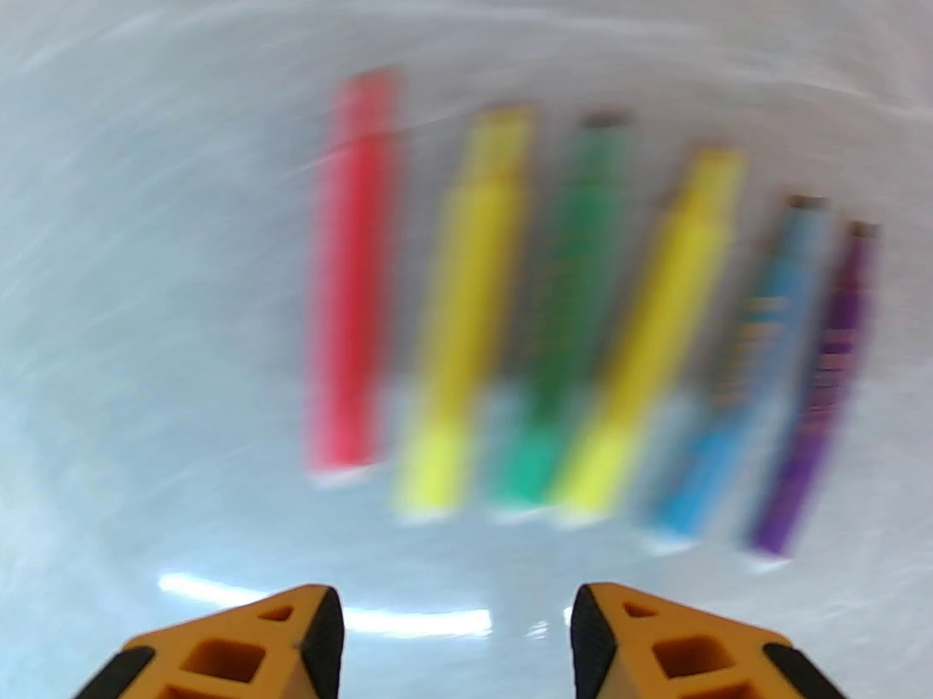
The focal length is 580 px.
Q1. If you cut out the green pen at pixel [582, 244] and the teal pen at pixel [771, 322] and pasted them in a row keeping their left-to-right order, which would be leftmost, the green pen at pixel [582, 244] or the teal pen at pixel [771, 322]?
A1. The green pen

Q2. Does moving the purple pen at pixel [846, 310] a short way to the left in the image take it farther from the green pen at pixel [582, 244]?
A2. No

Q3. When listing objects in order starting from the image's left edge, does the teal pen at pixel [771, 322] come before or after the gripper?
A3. After

